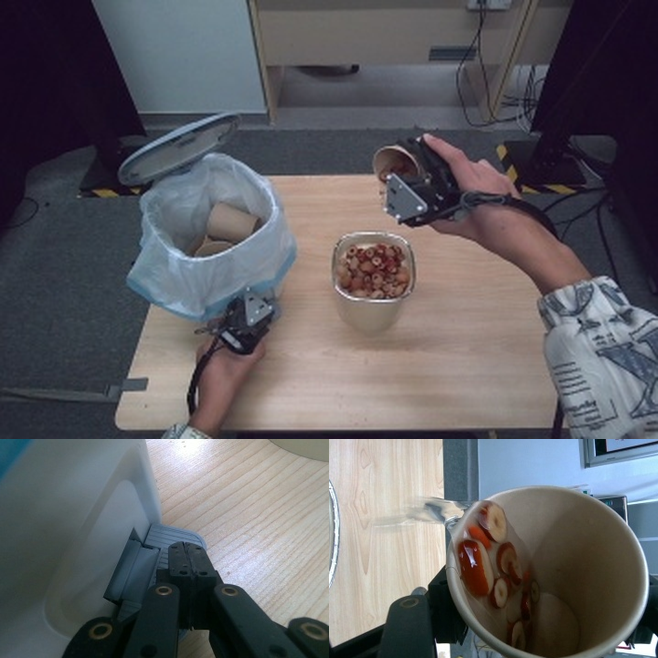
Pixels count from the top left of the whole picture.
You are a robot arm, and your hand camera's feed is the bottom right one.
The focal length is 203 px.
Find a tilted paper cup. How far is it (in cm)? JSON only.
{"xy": [545, 573], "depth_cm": 13.8}
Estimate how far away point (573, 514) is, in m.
0.100
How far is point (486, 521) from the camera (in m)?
0.087
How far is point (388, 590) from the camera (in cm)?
35.2
